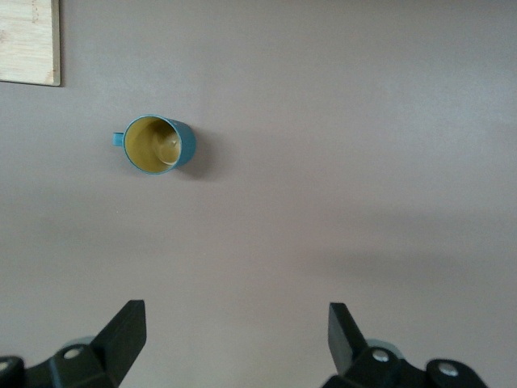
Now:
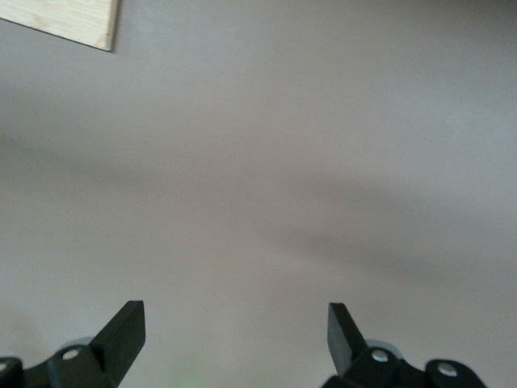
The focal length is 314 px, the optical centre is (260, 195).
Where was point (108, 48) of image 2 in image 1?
[57, 83]
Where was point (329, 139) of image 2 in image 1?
[272, 125]
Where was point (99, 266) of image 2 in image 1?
[82, 292]
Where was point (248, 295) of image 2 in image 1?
[230, 296]
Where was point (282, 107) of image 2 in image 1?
[222, 105]
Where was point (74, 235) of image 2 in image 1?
[55, 265]
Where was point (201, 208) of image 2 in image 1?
[167, 215]
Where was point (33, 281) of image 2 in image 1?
[23, 319]
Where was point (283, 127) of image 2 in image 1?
[226, 122]
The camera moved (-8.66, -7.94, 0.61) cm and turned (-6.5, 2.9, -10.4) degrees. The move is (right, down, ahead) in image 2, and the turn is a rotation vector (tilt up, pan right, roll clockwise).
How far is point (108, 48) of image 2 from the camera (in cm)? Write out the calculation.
In image 1: (57, 83)
Lens distortion: small
Without the rotation = (57, 83) rotated by (6.5, -2.9, 10.4) degrees = (51, -4)
Parallax in x = 51 − 108 = -57 px
Pixels from centre = 51 − 260 = -209 px
Depth = (focal length × move right − pixels from centre × move ahead) ÷ parallax = (314 × (-8.66) − (-209) × 0.61) ÷ (-57) = (-2719.24 − (-127.49)) ÷ (-57) = -2591.75 ÷ (-57) = 45.5 cm
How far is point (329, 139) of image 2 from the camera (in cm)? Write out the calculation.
In image 1: (272, 125)
Lens distortion: small
Without the rotation = (272, 125) rotated by (6.5, -2.9, 10.4) degrees = (272, 89)
Parallax in x = 272 − 329 = -57 px
Pixels from centre = 272 − 260 = 12 px
Depth = (focal length × move right − pixels from centre × move ahead) ÷ parallax = (314 × (-8.66) − 12 × 0.61) ÷ (-57) = (-2719.24 − 7.32) ÷ (-57) = -2726.56 ÷ (-57) = 47.8 cm
